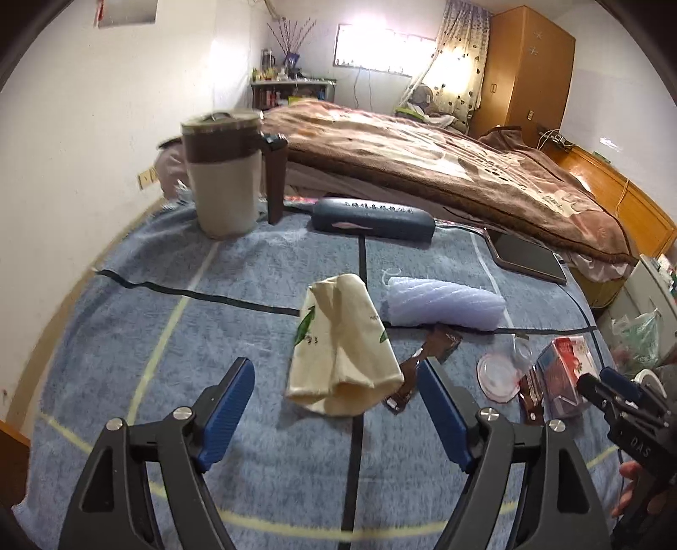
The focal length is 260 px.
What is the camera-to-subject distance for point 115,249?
0.20 metres

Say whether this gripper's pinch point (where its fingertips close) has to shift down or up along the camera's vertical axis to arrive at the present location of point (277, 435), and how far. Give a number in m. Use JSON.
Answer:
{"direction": "down", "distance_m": 0.053}

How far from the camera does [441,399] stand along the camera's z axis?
8.5 centimetres

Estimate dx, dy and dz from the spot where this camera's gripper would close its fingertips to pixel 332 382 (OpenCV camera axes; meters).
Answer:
(-0.001, 0.019, 0.021)

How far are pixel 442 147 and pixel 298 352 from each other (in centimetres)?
130.1

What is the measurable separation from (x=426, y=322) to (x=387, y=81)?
2709 mm

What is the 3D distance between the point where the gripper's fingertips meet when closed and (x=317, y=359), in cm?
3.1

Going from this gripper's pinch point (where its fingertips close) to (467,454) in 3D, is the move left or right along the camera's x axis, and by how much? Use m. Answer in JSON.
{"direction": "right", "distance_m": 0.040}

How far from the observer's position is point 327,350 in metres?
0.17

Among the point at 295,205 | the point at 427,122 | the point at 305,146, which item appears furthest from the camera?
the point at 427,122

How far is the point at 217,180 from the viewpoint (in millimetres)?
215

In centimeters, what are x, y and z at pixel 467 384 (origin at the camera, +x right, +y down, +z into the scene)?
(10.2, 7.1, 17.5)

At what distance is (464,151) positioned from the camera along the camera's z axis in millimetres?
1097

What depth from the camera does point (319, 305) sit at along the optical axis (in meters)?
0.18

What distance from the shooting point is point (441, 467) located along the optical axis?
130 millimetres

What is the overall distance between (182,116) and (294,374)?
5.526 ft

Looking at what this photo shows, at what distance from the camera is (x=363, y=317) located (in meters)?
0.16

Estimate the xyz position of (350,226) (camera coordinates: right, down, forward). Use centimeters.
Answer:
(1.7, -7.3, 28.2)

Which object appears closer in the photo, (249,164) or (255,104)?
(249,164)

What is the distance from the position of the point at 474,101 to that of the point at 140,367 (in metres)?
2.91

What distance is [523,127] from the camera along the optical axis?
133.2 centimetres

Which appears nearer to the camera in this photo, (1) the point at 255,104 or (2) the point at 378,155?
(2) the point at 378,155

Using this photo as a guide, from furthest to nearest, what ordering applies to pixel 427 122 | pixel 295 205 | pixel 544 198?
pixel 427 122, pixel 544 198, pixel 295 205

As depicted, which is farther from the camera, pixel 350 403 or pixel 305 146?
pixel 305 146

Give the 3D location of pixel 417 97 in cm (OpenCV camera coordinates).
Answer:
(77.0, -181.7, 184.0)

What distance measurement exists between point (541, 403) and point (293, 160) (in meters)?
0.61

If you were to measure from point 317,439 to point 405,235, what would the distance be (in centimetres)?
23.2
